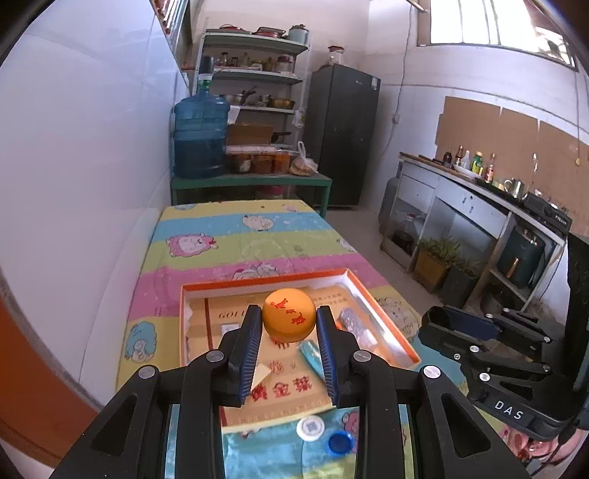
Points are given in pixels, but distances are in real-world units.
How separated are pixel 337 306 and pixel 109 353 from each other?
359 mm

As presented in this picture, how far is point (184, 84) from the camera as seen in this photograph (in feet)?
3.428

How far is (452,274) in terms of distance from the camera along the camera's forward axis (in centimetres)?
113.1

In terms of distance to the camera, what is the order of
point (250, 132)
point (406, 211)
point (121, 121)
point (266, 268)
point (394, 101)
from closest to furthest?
point (121, 121) → point (266, 268) → point (250, 132) → point (406, 211) → point (394, 101)

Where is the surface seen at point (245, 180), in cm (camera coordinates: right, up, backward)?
(-22.6, 27.7, -104.2)

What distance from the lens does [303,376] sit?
0.834 feet

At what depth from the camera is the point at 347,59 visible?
2133 millimetres

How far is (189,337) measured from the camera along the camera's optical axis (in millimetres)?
272

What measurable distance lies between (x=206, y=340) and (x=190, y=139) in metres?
0.929

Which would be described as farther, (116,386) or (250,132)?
(250,132)

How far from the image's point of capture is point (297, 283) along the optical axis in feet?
1.322

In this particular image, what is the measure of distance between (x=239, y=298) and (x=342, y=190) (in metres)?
2.145

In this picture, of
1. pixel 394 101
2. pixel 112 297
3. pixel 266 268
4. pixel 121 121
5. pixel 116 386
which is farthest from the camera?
pixel 394 101

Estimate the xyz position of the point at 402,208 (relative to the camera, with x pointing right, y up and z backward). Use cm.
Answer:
(78.8, 23.3, -155.0)

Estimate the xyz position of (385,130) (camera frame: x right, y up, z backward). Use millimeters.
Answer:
(955, 1163, -2120)

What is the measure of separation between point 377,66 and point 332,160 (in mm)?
1375

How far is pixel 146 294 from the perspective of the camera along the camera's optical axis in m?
0.332

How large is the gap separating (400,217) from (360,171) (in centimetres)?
91.1

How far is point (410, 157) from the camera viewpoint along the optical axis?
4.275ft

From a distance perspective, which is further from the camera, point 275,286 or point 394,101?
point 394,101

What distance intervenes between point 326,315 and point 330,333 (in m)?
0.016

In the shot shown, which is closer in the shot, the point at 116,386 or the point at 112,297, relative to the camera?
the point at 116,386

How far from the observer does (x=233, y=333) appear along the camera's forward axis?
3.71 inches
